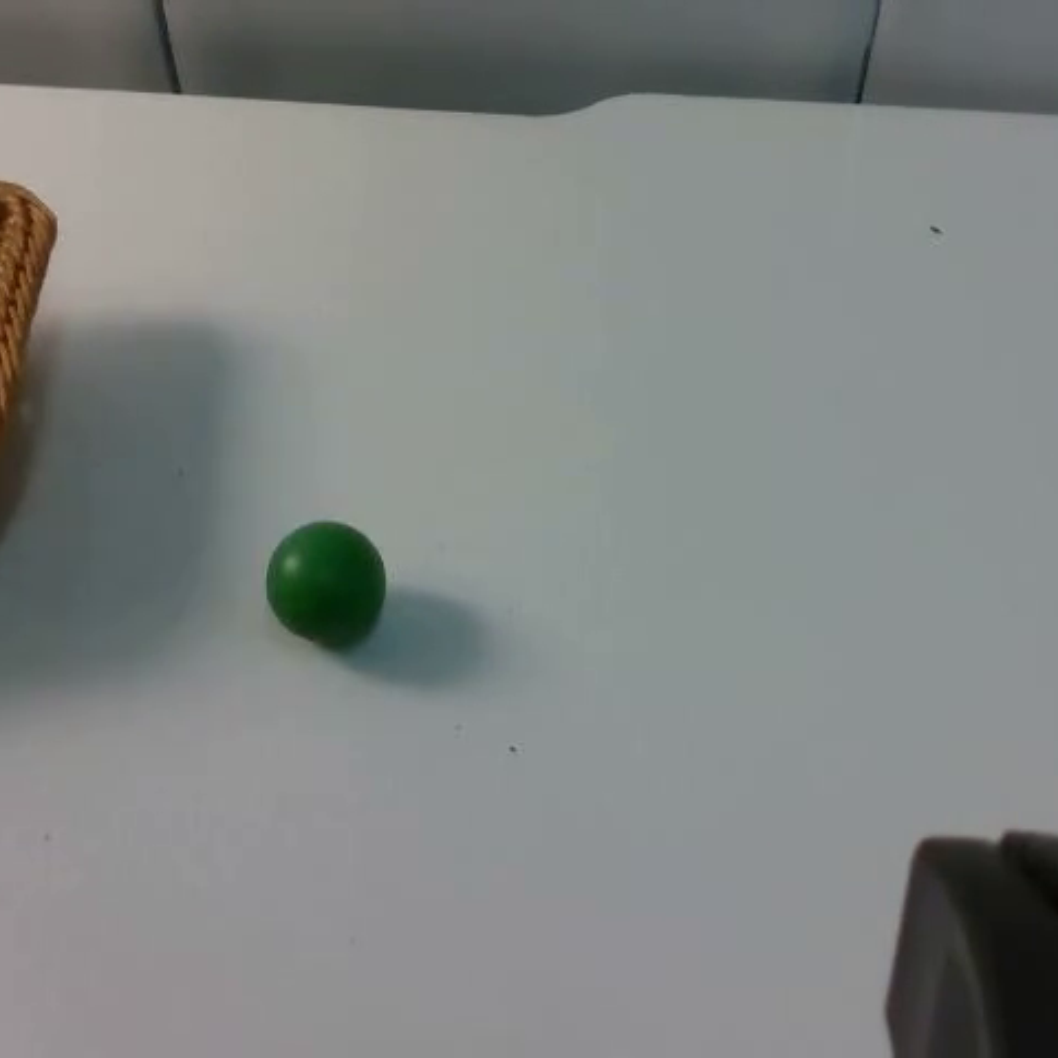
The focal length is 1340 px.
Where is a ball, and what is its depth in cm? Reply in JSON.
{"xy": [325, 583], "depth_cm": 47.1}
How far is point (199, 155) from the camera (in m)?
0.725
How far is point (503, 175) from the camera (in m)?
0.709
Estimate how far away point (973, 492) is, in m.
0.547
